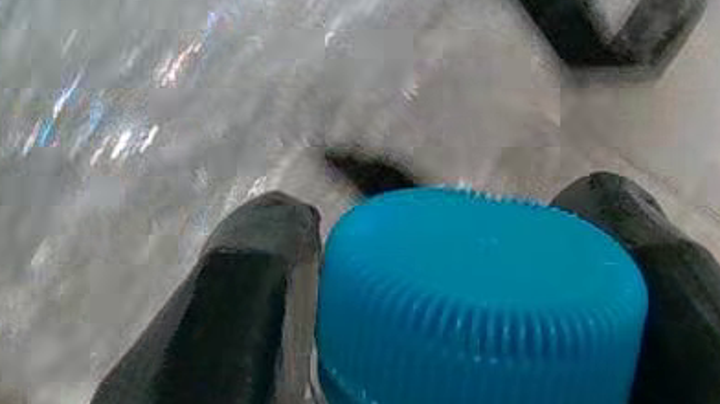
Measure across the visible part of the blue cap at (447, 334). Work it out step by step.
Physical size ≈ 2.9 cm
Endpoints: (318, 310), (633, 370)
Size in the image = √((633 - 318)² + (370 - 310)²) = 321 px
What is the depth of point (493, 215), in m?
0.078
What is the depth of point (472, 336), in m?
0.061
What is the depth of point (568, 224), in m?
0.077
